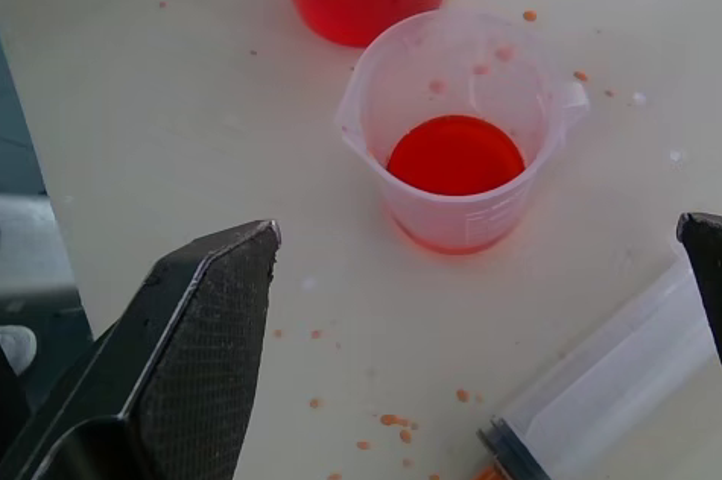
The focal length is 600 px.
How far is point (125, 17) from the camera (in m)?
0.342
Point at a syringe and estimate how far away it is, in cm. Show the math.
Location: (646, 351)
Edges: (548, 372), (612, 445)
Size in the image = sqrt((612 - 548)**2 + (445 - 372)**2) = 97 px
True size ~ 3.7 cm
Distance from the camera = focal length * true size / size in the image = 600 * 3.7 / 97 = 22.9 cm
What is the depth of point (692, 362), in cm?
24.6
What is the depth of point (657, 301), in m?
0.259
